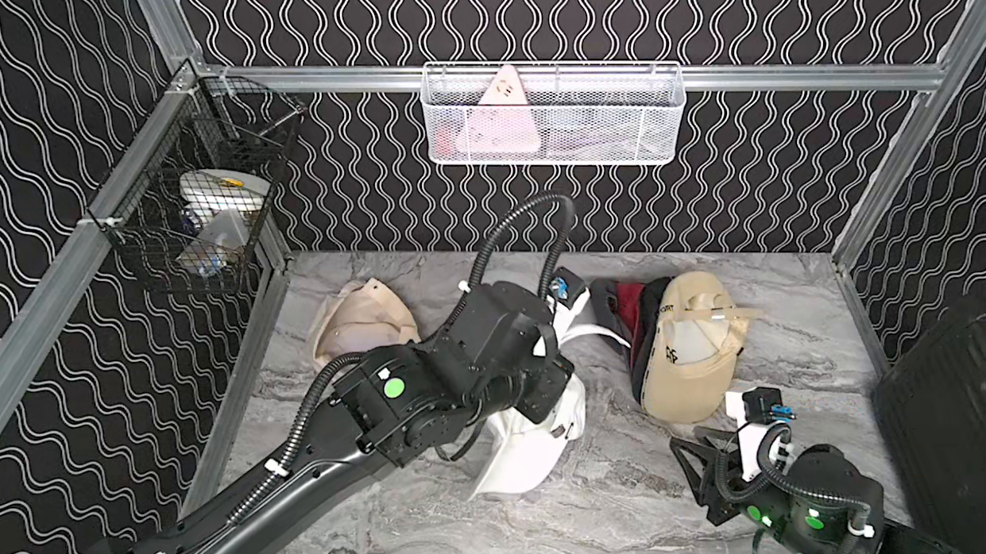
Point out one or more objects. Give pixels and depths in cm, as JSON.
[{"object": "black plastic tool case", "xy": [983, 413], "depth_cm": 75.6}, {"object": "pink triangular card", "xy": [493, 131], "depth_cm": 89.4}]
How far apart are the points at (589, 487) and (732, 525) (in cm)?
21.9
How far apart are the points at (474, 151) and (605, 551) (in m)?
0.632
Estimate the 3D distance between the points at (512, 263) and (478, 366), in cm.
79.4
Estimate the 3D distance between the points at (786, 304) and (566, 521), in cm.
62.7
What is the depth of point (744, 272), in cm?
121.0
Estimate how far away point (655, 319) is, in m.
0.936
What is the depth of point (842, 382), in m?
1.041
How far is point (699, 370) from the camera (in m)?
1.013
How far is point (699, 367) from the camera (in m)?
1.001
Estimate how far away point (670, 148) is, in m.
0.944
